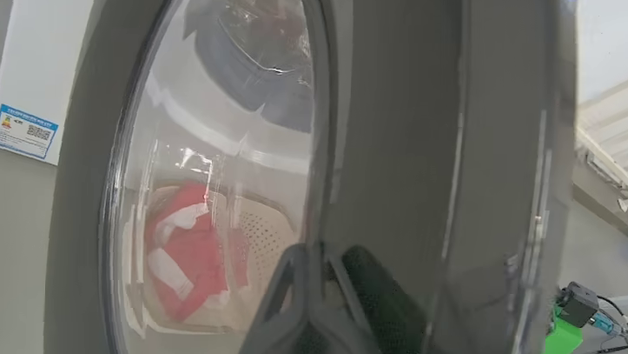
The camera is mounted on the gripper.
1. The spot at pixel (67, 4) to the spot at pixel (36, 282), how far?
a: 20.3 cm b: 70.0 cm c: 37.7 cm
c
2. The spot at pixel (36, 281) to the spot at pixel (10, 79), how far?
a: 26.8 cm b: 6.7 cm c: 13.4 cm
a
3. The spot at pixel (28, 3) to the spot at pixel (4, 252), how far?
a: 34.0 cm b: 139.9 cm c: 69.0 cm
a
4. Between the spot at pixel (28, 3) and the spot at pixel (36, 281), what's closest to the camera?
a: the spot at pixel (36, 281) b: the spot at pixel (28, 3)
b
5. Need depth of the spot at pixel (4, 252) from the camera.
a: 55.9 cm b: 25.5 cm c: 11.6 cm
a
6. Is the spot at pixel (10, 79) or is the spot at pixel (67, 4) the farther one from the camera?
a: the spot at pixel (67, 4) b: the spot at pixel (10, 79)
b
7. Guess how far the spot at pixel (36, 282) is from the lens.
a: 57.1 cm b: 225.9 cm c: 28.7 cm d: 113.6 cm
a
